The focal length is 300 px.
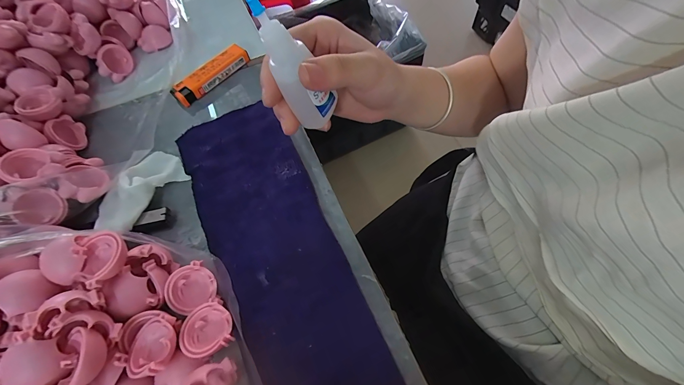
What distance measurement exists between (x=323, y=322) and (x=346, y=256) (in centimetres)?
4.6

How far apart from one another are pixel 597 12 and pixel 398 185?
1141 millimetres

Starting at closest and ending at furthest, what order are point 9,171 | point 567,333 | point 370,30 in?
point 9,171
point 567,333
point 370,30

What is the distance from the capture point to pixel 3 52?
25.6cm

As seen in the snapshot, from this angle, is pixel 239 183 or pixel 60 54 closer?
pixel 239 183

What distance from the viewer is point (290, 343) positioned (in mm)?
177

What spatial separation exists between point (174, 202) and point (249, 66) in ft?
0.52

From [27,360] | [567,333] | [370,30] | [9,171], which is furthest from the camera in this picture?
[370,30]

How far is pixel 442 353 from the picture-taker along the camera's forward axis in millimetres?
334

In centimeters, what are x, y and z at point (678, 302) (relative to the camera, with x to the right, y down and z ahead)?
(17.8, 5.8, 16.0)

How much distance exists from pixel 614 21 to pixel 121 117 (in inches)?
14.80

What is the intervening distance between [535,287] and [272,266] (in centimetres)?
23.2

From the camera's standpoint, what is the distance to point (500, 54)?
32.4cm

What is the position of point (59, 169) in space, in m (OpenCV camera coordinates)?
(-0.196, -0.016, 0.210)

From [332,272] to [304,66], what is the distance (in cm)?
12.8

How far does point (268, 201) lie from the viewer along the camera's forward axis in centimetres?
22.6

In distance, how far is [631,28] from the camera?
0.15 m

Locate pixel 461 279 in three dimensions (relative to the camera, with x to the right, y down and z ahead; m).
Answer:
(0.130, 0.094, 0.328)

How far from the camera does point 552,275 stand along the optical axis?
9.35 inches

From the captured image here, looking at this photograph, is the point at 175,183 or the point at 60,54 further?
the point at 60,54

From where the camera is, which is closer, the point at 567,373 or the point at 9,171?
the point at 9,171

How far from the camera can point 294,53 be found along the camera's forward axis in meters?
0.17

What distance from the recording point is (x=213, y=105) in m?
0.30
